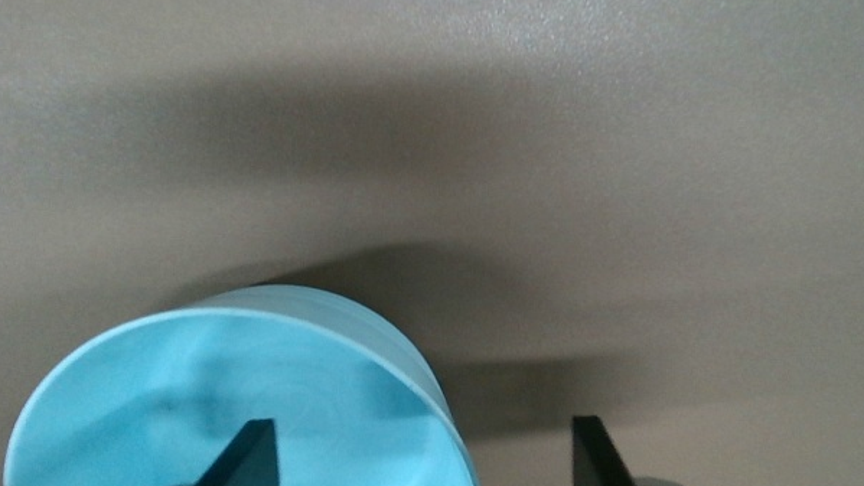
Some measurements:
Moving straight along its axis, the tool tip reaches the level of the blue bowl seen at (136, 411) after 1.1 centimetres.
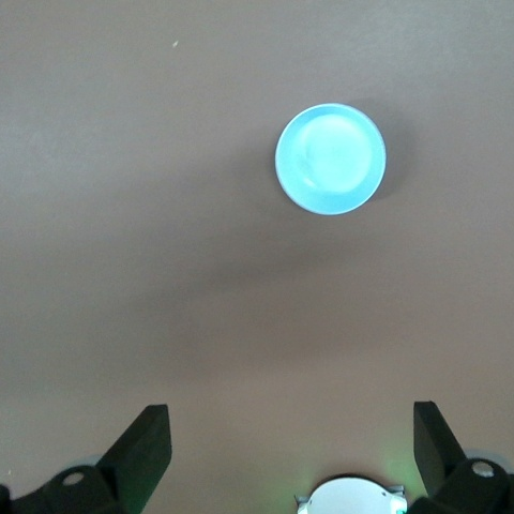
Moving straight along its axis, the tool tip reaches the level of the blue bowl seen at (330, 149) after 33.8 centimetres.
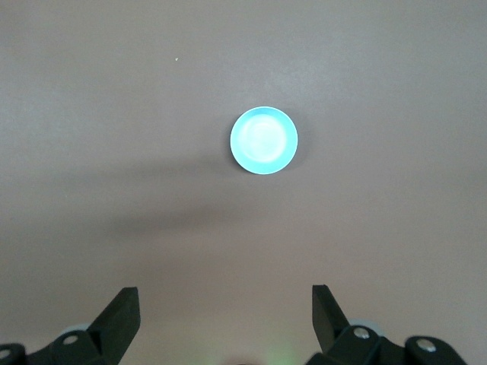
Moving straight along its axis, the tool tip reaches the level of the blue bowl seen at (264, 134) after 40.2 centimetres.
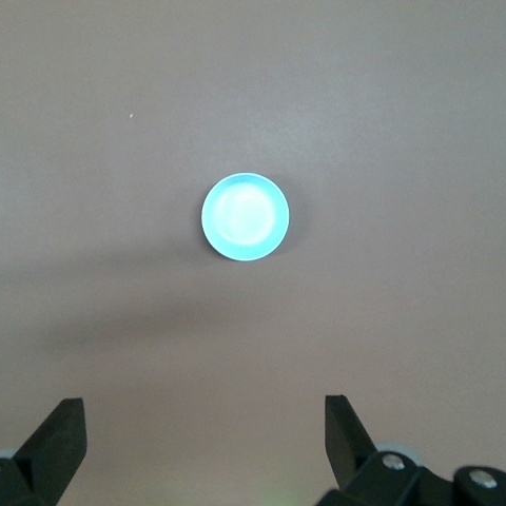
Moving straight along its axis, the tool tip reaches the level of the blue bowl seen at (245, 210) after 43.7 centimetres.
